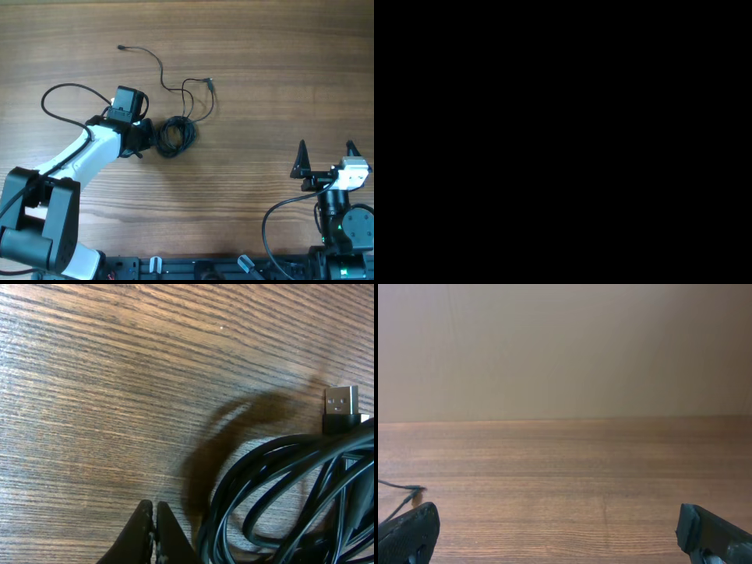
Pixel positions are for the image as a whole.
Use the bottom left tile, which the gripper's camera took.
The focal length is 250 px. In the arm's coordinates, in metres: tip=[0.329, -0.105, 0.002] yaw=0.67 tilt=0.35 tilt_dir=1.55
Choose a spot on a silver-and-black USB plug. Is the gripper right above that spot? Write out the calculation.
Silver-and-black USB plug: pixel (340, 404)
Spot straight below the gripper: (147, 496)
Error right in the image ≈ 0.085 m
Error up in the image ≈ 0.040 m
Image right, in the arm's axes = (cos(yaw), sin(yaw)) = (cos(0.67), sin(0.67)) = (0.784, 0.621)
Image up, in the arm's axes = (-sin(yaw), cos(yaw)) = (-0.621, 0.784)
Move = error right · image right + error up · image up = 0.085 · (0.784, 0.621) + 0.040 · (-0.621, 0.784) = (0.042, 0.084) m
New position = tip + move = (0.329, -0.105) + (0.042, 0.084) = (0.371, -0.021) m
Length of the move = √(0.042² + 0.084²) = 0.094 m
Lined up (within 0.02 m)? 0.094 ≥ 0.02, so no
